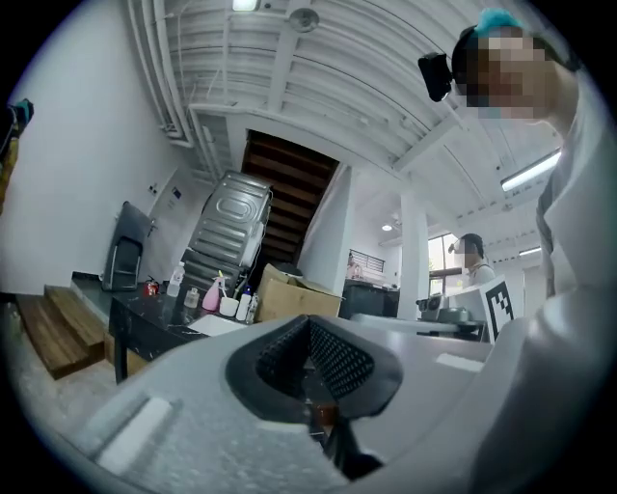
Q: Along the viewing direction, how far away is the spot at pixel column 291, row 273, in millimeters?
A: 1860 millimeters.
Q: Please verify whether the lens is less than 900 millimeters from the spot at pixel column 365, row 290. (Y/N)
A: N.
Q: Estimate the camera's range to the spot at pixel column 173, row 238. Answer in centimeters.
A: 235.7 centimeters.
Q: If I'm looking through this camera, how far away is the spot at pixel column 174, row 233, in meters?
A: 2.382 meters.
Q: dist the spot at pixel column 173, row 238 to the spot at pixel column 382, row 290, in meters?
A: 3.802 meters.
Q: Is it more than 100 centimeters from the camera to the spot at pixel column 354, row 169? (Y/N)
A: Y.
